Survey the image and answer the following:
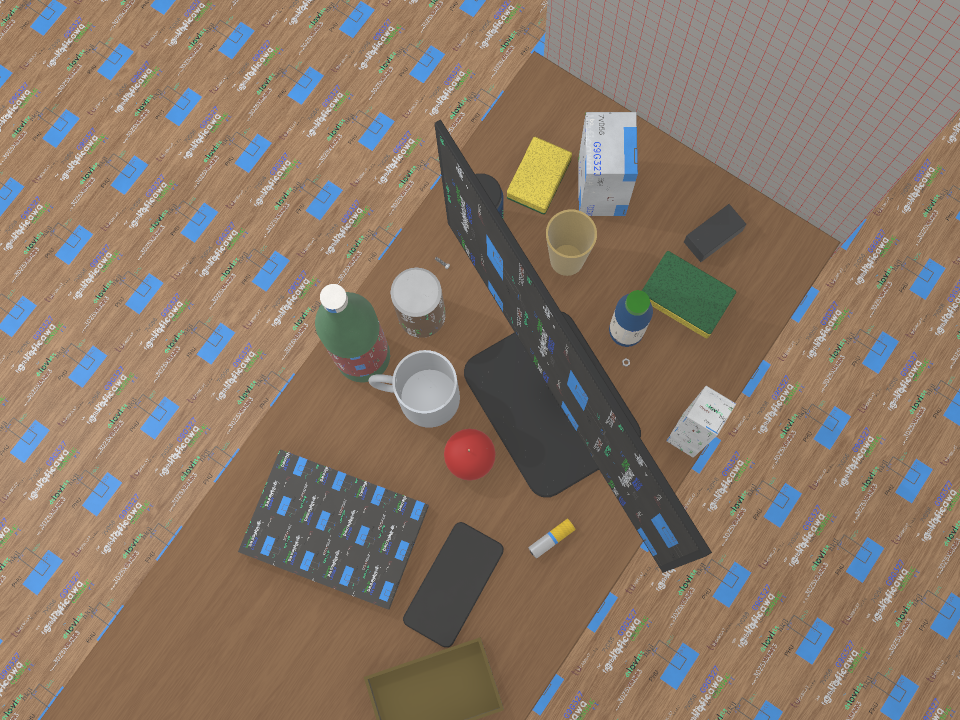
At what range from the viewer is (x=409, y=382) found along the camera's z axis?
1666 mm

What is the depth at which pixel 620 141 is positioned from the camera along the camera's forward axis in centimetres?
156.7

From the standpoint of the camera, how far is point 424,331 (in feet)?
5.40

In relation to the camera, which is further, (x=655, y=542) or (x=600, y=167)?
(x=600, y=167)

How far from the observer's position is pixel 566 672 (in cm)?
242.9

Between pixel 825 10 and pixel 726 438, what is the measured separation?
1.31m

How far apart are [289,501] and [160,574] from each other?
197 millimetres

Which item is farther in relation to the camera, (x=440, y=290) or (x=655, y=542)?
(x=440, y=290)

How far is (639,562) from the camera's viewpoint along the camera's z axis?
247.4 cm

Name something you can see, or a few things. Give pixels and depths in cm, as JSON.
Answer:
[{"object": "phone", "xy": [453, 584], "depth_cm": 160.1}, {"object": "bottle", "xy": [351, 334], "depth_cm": 146.5}]

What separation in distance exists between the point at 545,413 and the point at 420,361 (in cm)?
18.4

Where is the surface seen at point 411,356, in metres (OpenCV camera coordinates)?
(-0.088, -0.005, 1.570)

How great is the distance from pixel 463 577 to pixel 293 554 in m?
0.23

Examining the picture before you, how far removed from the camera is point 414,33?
2740 mm

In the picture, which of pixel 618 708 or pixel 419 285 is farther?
pixel 618 708

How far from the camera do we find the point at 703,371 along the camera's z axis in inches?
65.58

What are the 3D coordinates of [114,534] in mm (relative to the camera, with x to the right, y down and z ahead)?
(-752, 359, 2506)

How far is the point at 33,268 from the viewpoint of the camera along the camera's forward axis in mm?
2635
